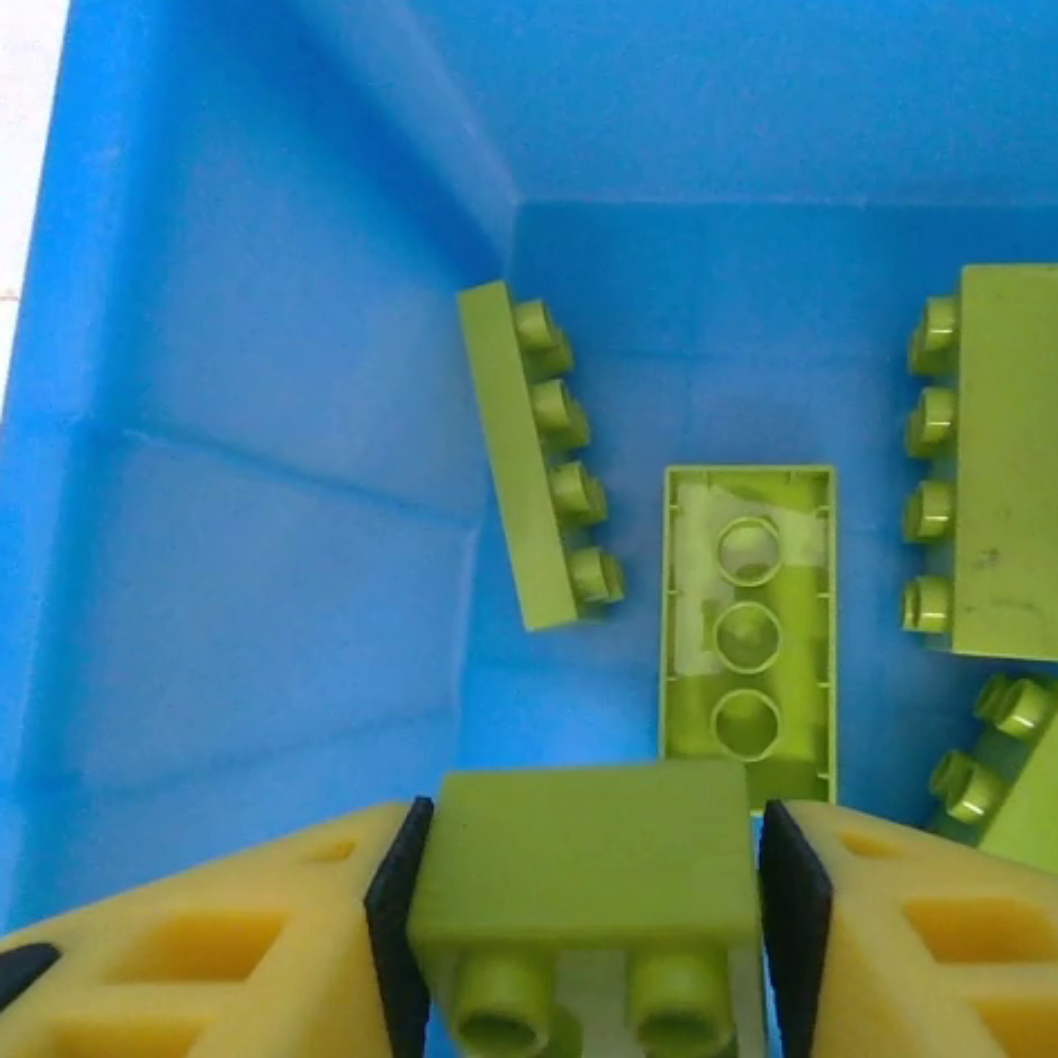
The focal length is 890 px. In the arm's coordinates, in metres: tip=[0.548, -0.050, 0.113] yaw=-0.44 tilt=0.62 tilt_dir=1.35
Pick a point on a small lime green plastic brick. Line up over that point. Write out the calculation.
Small lime green plastic brick: pixel (585, 881)
Spot straight below the gripper: (600, 846)
Offset right in the picture ≈ 0.001 m
Offset up in the picture ≈ 0.000 m
Picture right, in the arm's axes = (cos(yaw), sin(yaw)) = (cos(-0.44), sin(-0.44)) = (0.905, -0.426)
Picture up, in the arm's axes = (-sin(yaw), cos(yaw)) = (0.426, 0.905)
Move = offset right × picture right + offset up × picture up = 0.001 × (0.905, -0.426) + 0.000 × (0.426, 0.905) = (0.001, 0.000) m
Target = tip + move = (0.548, -0.050) + (0.001, 0.000) = (0.549, -0.050) m
Distance to move = √(0.001² + 0.000²) = 0.001 m
Already lined up (within 0.02 m)? 0.001 < 0.02, so yes
